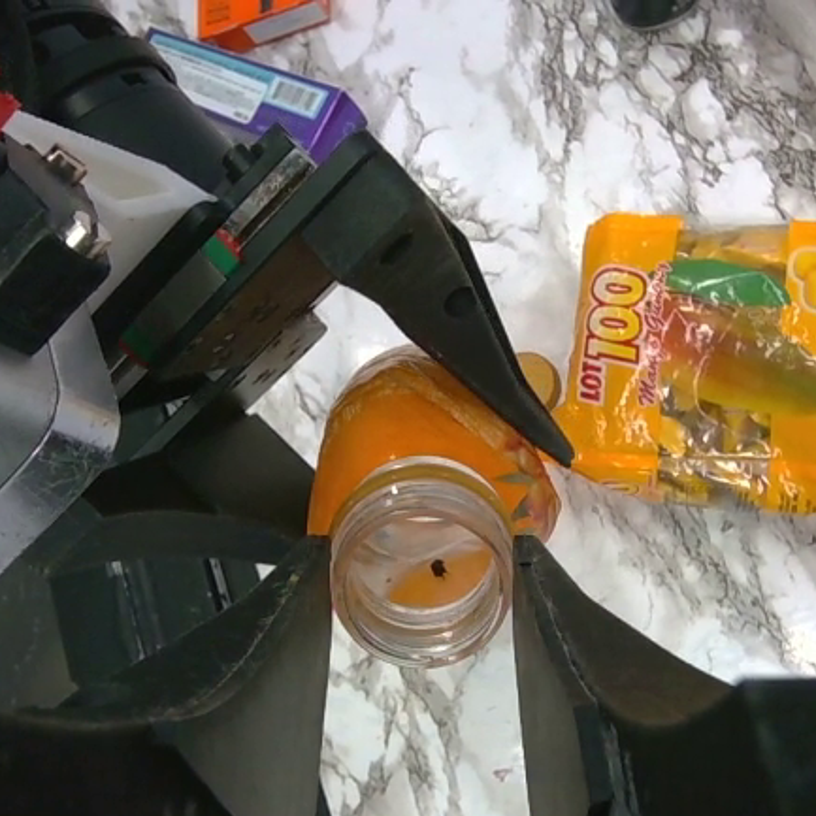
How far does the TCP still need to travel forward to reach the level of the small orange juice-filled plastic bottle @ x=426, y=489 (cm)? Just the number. 0.9
